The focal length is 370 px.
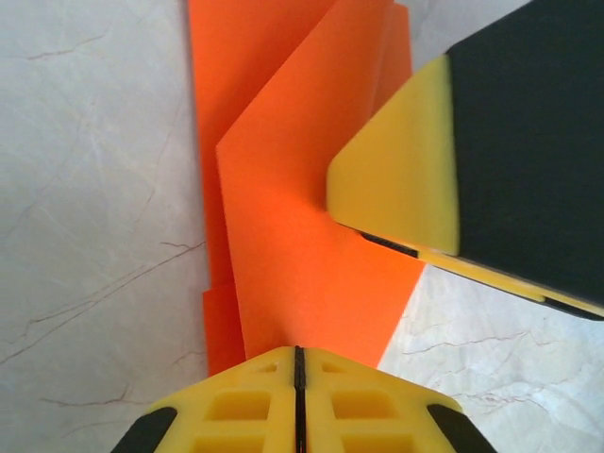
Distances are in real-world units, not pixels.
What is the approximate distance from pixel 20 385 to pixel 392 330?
4.37 inches

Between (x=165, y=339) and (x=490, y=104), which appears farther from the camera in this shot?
(x=165, y=339)

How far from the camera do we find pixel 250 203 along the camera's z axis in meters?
0.097

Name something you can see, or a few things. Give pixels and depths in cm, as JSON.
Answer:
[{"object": "orange paper", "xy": [283, 217], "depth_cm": 10.2}]

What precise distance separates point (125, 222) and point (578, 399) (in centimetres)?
29.7

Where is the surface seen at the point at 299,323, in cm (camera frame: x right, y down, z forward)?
(0.1, 2.7, 10.5)

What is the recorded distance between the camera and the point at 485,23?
18.2cm

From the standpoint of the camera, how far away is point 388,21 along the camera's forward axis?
13.7 cm

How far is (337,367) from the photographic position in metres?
0.078

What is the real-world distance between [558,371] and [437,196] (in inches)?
9.16

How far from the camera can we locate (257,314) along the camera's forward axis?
9.7 cm

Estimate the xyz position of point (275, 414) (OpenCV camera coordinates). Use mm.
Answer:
(-4, 31, 62)

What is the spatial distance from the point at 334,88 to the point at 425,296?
91 millimetres

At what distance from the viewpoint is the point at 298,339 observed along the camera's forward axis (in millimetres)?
106

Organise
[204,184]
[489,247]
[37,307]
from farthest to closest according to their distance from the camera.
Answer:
[204,184], [37,307], [489,247]

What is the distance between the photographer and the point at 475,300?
174 millimetres

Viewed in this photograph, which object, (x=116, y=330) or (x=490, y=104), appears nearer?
(x=490, y=104)

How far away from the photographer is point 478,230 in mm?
60
